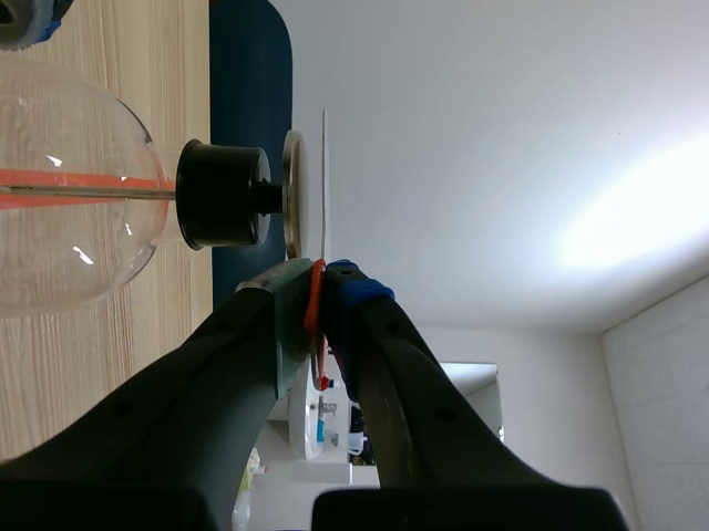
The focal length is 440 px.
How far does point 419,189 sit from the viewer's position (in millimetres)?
1422

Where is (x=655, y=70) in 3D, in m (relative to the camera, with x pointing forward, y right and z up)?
(0.998, 0.687, 0.451)

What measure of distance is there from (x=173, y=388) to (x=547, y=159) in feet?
4.509

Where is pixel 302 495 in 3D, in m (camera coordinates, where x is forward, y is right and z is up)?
(2.149, -0.289, -1.162)

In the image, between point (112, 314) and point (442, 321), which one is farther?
point (442, 321)

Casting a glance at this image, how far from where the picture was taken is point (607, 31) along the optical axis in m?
0.922

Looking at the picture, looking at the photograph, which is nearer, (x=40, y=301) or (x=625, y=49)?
(x=40, y=301)

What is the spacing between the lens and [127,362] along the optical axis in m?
0.333

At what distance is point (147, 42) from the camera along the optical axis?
0.344 m

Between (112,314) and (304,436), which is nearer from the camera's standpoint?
(112,314)

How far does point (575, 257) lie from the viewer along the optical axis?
1.763 metres

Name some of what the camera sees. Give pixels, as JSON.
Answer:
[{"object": "disc", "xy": [324, 188]}]

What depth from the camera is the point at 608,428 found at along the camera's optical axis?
234.0cm

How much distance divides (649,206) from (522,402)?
4.513 ft

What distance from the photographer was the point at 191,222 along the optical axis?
14.4 cm

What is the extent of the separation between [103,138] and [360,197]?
4.414ft

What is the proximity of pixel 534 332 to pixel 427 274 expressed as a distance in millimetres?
1009

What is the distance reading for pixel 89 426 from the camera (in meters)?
0.060
